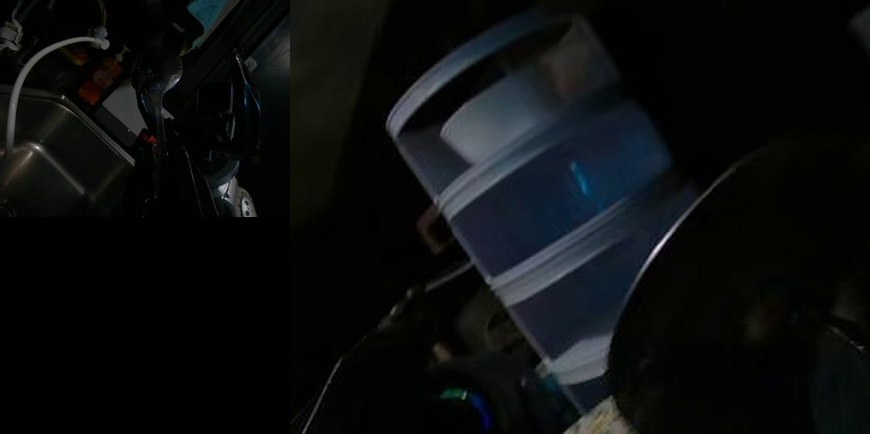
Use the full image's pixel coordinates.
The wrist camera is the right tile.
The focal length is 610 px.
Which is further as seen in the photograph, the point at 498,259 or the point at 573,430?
the point at 498,259

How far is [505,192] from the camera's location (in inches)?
22.46

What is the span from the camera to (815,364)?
9.7 centimetres

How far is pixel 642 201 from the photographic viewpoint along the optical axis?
0.563 metres

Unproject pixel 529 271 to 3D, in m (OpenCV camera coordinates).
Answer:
(-0.050, 0.052, 0.578)

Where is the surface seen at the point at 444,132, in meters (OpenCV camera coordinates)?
(-0.144, -0.089, 0.631)

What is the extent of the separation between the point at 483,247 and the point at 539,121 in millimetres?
140

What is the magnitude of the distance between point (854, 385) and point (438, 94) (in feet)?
1.771

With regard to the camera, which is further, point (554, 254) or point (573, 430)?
point (554, 254)

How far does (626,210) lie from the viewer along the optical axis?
55.6cm

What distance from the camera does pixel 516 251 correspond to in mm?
586

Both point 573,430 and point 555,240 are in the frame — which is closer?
point 573,430

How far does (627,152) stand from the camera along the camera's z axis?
0.578 meters

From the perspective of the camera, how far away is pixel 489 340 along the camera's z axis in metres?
0.906

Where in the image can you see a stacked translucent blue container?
[538, 216]

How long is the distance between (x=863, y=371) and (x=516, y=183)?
1.627ft

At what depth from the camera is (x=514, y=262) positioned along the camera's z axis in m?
0.590

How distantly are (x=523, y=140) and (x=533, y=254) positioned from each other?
110 mm
